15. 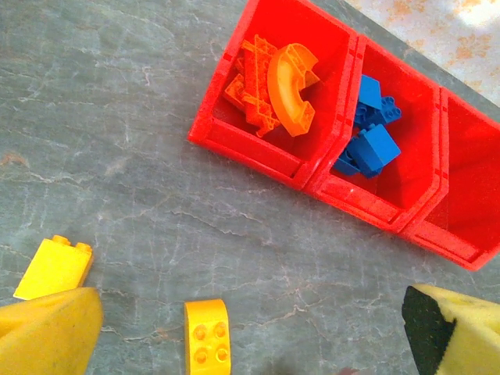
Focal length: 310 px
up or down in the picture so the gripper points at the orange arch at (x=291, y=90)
up
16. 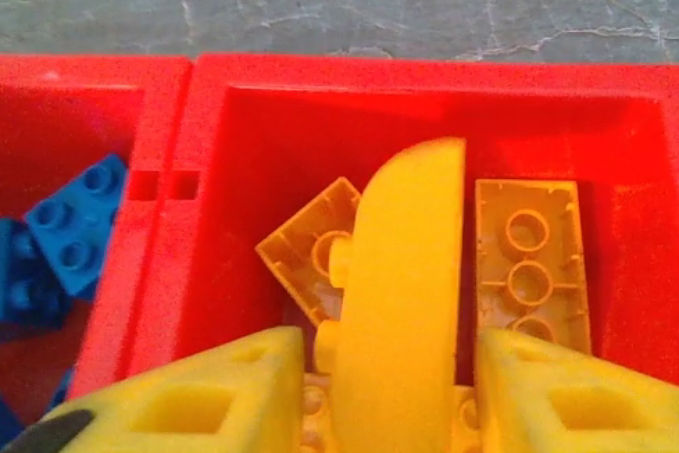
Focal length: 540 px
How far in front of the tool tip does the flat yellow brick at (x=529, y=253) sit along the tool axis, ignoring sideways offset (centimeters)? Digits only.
5.9
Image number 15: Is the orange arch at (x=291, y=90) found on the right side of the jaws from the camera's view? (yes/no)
yes
